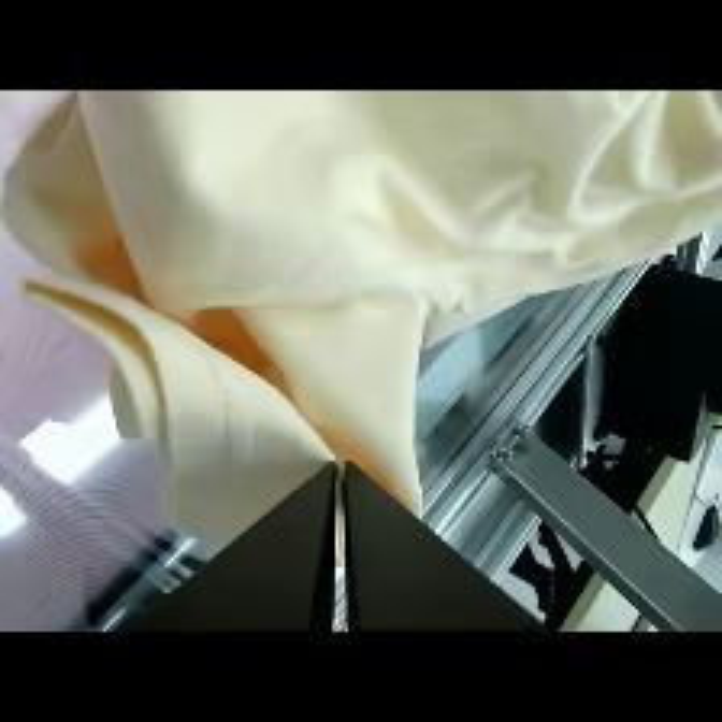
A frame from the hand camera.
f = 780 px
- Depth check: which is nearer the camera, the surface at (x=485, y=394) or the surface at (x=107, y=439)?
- the surface at (x=107, y=439)
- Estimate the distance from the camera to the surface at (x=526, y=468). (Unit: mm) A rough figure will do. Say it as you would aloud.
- four hundred fifty-three millimetres
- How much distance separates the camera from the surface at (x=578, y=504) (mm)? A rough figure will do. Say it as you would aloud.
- four hundred thirty-three millimetres
